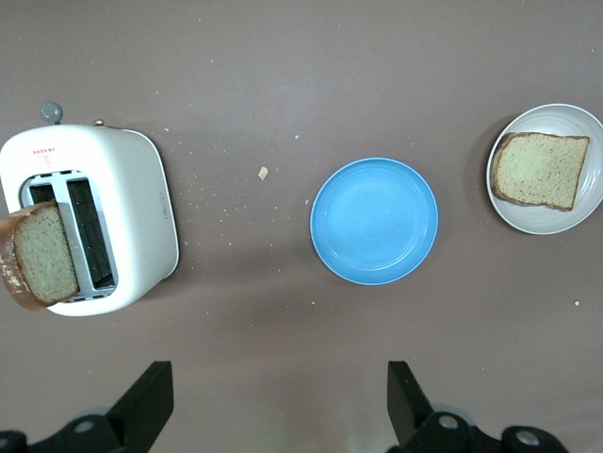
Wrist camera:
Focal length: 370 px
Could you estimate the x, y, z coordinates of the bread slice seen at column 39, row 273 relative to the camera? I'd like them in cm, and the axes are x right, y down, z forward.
(-27.2, 4.4, 37.0)

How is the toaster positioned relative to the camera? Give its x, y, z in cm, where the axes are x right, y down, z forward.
(-22.2, -6.2, 40.3)

